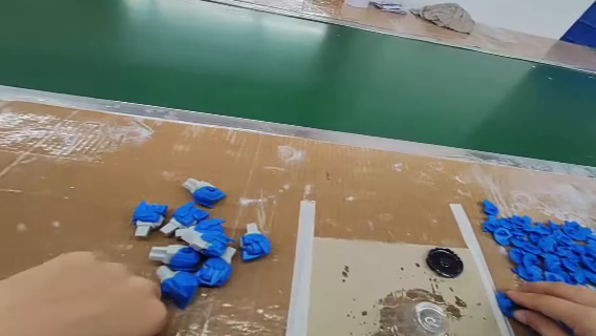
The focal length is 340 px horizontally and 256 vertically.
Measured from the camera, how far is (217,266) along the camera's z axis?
28.3cm

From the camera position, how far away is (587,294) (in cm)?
26.0

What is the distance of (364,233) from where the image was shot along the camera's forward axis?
1.135ft

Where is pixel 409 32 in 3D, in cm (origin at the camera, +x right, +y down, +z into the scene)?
(35.1, -55.9, 96.4)

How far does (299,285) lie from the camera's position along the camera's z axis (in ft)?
0.986

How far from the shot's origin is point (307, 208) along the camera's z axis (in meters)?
0.359

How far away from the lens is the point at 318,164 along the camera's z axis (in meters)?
0.410

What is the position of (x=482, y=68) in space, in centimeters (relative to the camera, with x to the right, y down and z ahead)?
(74.4, -52.5, 123.2)

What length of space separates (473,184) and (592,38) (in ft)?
6.512

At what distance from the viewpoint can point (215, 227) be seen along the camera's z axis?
12.24 inches

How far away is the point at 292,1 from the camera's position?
0.934m

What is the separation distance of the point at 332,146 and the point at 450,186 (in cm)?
16.4

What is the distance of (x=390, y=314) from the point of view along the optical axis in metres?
0.290

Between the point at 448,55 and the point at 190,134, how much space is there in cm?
130.5

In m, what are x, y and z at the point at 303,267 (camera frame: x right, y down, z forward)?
(0.007, 0.114, 0.311)

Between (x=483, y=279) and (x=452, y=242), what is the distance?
0.049m

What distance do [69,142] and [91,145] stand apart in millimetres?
22

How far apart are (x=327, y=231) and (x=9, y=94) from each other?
1.472ft
